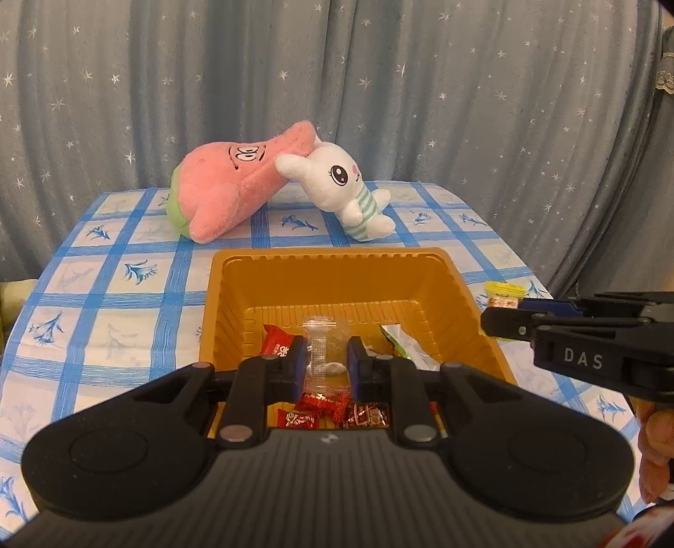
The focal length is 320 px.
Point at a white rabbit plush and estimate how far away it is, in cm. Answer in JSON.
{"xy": [328, 174], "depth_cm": 39.4}
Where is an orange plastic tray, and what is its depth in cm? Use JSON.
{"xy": [417, 290], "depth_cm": 38.0}
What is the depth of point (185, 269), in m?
0.391
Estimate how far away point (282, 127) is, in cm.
55.5
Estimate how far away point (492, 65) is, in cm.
57.2
